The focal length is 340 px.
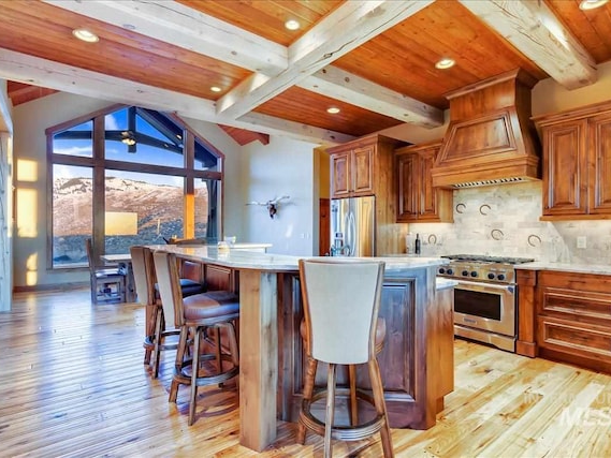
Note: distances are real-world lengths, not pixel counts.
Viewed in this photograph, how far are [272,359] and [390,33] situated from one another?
2595 mm

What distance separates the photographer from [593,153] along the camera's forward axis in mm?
3006

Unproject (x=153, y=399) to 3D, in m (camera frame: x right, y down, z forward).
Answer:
(-1.07, 1.20, 2.45)

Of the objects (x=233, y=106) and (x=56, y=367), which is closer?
(x=56, y=367)

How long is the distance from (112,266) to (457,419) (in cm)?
607

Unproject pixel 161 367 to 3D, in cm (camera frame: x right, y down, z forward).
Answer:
(-126, 122, 306)

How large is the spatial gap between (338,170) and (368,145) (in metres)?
0.65

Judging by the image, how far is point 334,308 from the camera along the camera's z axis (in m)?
1.60

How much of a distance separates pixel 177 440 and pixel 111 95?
345cm

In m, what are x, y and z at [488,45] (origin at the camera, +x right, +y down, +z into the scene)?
(1.56, -1.57, 2.92)

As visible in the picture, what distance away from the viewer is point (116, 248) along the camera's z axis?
25.7 feet

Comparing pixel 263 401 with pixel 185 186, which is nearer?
pixel 263 401

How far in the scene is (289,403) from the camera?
2153 mm

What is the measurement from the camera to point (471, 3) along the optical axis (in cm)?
209

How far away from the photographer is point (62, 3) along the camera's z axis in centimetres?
214

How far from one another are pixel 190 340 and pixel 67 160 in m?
6.34

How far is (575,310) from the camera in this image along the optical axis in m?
2.97

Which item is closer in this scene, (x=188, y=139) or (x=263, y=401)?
(x=263, y=401)

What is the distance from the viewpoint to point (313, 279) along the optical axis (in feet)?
5.33

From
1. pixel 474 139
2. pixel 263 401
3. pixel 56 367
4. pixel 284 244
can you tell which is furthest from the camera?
pixel 284 244

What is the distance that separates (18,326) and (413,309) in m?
4.78

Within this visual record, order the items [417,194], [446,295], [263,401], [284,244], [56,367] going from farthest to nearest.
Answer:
[284,244]
[417,194]
[56,367]
[446,295]
[263,401]

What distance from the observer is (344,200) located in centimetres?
496
